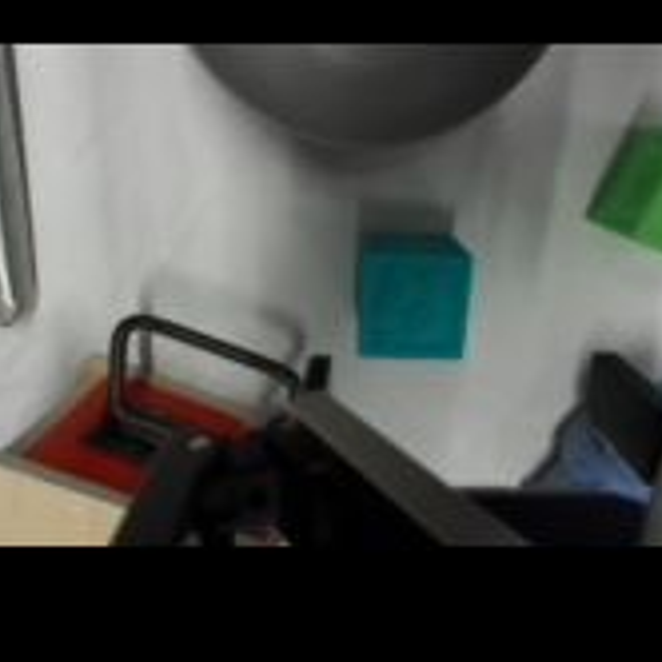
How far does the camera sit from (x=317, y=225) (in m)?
0.28

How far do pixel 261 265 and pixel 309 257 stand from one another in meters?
0.03

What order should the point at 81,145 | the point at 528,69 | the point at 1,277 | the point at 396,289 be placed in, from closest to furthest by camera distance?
the point at 528,69
the point at 396,289
the point at 81,145
the point at 1,277

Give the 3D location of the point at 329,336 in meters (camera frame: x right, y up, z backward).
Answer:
(-0.001, -0.003, -0.303)

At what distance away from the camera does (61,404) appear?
0.28 meters

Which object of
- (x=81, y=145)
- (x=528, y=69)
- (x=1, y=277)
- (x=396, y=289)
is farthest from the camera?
(x=1, y=277)

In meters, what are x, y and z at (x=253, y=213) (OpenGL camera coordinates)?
(-0.044, 0.068, -0.278)

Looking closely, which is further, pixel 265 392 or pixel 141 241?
pixel 265 392

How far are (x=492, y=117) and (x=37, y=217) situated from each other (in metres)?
0.26

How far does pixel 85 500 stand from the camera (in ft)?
0.73

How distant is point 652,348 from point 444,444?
14.7 centimetres

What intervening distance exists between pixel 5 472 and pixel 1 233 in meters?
0.14

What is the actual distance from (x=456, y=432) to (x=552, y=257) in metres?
0.13

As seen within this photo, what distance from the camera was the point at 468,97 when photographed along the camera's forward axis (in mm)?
207

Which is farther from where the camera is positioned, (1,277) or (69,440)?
(1,277)

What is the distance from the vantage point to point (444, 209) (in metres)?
0.27

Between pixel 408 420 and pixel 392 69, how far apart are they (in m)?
0.21

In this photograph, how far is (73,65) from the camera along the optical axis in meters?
0.26

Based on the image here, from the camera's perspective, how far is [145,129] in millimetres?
265

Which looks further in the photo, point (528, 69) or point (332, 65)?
point (332, 65)

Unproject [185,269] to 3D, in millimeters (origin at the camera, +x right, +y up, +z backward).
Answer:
(-86, 37, -292)

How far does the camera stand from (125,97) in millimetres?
259

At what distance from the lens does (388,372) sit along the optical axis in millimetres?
310
